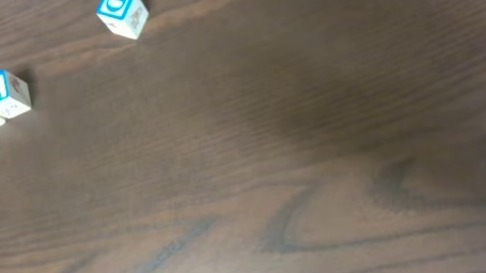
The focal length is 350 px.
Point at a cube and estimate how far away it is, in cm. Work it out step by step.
Pixel: (5, 95)
Opposite edges: (0, 70), (9, 118)
Span in the image = sqrt((9 - 0)**2 + (118 - 70)**2) = 49 px
Real span ~ 4.4 cm
Distance from the camera = focal length * real span / span in the image = 350 * 4.4 / 49 = 31.4 cm
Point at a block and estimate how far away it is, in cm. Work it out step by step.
Pixel: (120, 20)
Opposite edges: (100, 18), (146, 18)
Span in the image = 146 - 100 = 46 px
Real span ~ 4.2 cm
Distance from the camera = focal length * real span / span in the image = 350 * 4.2 / 46 = 32.0 cm
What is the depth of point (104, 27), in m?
0.337
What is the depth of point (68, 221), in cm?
31.4
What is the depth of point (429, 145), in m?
0.258
